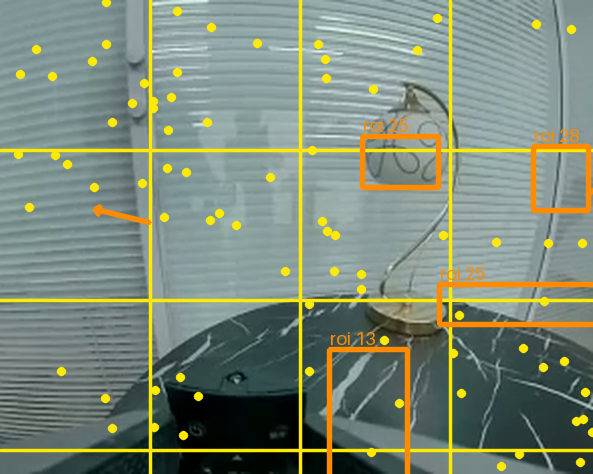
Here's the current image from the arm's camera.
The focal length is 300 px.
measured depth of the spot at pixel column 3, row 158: 419 millimeters
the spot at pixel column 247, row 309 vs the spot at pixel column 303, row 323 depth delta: 102 millimeters
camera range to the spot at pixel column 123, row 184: 505 millimeters
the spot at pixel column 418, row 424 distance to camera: 304 millimeters
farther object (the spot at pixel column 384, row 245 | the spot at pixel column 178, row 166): The spot at pixel column 384, row 245
